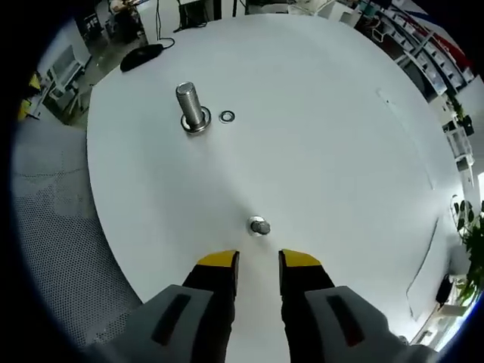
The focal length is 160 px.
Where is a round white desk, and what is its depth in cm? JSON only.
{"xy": [339, 150], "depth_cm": 19.0}
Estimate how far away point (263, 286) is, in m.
0.148
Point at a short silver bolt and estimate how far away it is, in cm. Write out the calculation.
Position in the image: (259, 224)
Edge pixels: (248, 225), (270, 225)
Span in the image = 270 - 248 = 22 px
Physical span ≈ 2.3 cm
Distance = focal length · physical span / span in the image = 160 · 2.3 / 22 = 16.7 cm
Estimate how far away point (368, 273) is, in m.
0.151
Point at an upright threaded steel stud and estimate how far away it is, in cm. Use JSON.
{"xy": [190, 107], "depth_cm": 14.0}
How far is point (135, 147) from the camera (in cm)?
17.9
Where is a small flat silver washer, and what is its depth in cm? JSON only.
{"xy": [228, 116], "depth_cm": 19.3}
